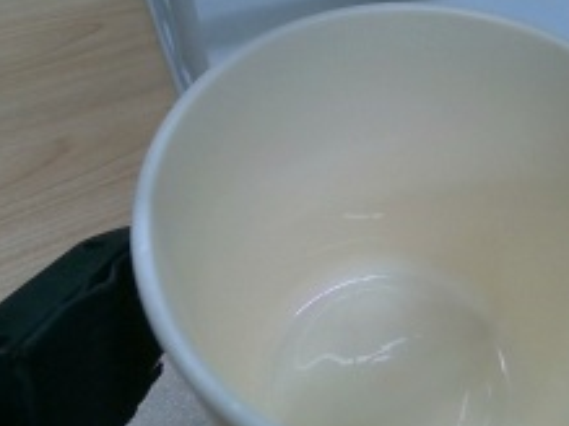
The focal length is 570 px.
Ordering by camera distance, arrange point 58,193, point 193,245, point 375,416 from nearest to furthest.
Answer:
point 193,245 → point 375,416 → point 58,193

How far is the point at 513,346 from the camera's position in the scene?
0.116 metres

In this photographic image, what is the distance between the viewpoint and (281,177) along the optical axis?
10.4 centimetres

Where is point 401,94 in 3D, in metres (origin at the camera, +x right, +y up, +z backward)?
(0.022, 0.022, -0.102)

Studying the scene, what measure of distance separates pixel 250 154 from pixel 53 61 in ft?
0.565

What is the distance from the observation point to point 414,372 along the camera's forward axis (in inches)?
4.79

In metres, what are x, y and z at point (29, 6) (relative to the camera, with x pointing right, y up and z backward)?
(-0.109, 0.089, -0.260)

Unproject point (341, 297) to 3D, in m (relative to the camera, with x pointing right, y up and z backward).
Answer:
(0.014, -0.020, -0.134)

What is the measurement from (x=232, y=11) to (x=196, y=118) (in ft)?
0.505

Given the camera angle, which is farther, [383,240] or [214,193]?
[383,240]

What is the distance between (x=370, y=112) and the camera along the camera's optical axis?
0.104 meters

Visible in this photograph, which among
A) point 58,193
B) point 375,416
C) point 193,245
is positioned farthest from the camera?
point 58,193

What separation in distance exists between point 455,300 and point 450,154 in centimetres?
3.9

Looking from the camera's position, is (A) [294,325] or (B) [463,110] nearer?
(B) [463,110]

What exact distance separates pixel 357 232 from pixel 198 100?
54 millimetres

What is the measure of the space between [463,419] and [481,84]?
6.8cm

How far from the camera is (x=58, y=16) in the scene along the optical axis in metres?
0.255

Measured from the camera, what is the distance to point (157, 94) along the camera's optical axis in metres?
0.223

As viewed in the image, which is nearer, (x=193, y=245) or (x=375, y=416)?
(x=193, y=245)

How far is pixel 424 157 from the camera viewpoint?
0.368ft

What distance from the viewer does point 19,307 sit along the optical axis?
0.072 m

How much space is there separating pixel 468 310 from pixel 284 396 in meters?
0.046

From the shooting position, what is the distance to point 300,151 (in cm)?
10.4
